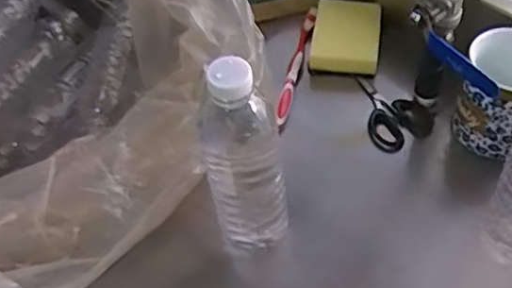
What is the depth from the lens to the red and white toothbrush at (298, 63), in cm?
70.6
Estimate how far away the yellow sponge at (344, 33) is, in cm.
72.5
